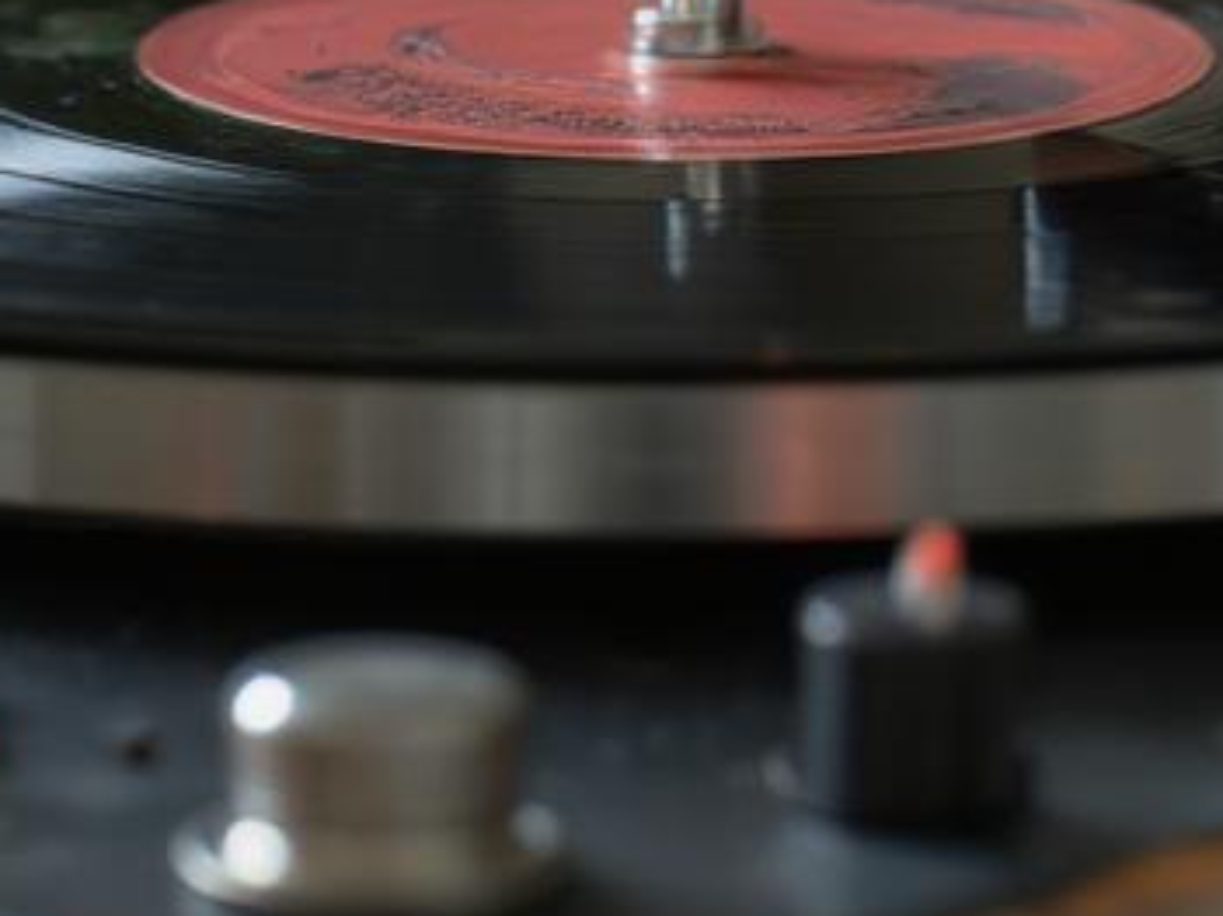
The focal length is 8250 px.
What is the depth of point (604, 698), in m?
0.711
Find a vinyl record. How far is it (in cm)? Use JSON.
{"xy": [621, 231], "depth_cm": 77.2}
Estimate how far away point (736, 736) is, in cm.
70.0
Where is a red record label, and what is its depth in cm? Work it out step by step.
Location: (674, 106)
Endpoints: (137, 64), (1207, 64)
Size in pixels = 1207 - 137 = 1070 px
True size ≈ 11.2 cm
Depth = focal length * true size / size in pixels = 8250 * 11.2 / 1070 = 86.4 cm
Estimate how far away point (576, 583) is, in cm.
74.6
